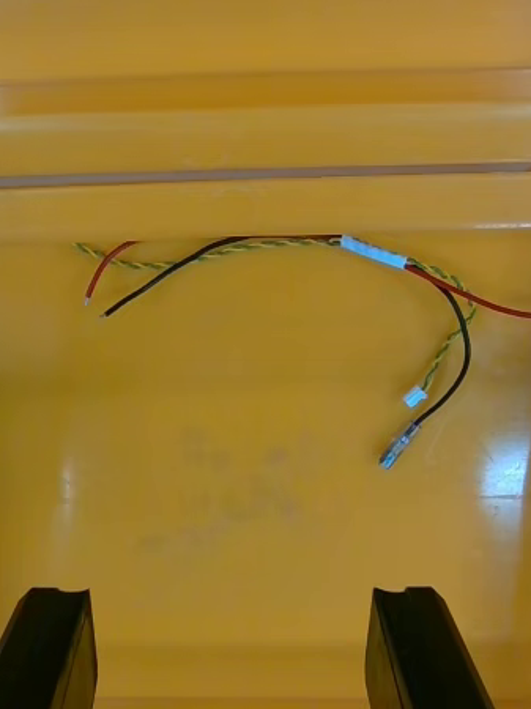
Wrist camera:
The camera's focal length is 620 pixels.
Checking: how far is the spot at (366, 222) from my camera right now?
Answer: 0.158 m.
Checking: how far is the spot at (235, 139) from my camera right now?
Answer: 0.149 m.
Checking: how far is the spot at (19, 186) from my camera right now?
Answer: 0.155 m.
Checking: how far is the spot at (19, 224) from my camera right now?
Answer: 0.157 m.
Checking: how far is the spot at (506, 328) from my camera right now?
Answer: 0.245 m.
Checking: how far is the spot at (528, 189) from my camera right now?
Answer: 0.155 m.
